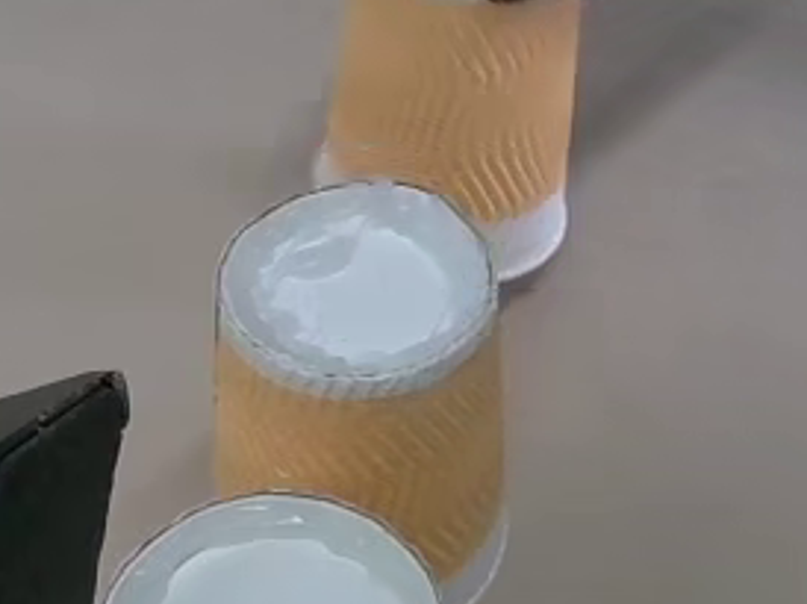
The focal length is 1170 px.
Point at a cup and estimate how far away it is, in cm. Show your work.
Location: (452, 98)
Endpoints: (343, 49), (573, 88)
Apparent span = √((573 - 343)² + (88 - 49)²) = 233 px
Real span ≈ 5.9 cm
Depth = focal length × real span / apparent span = 1170 × 5.9 / 233 = 29.6 cm
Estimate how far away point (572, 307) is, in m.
0.335
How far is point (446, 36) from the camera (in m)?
0.272
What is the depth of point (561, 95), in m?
0.298
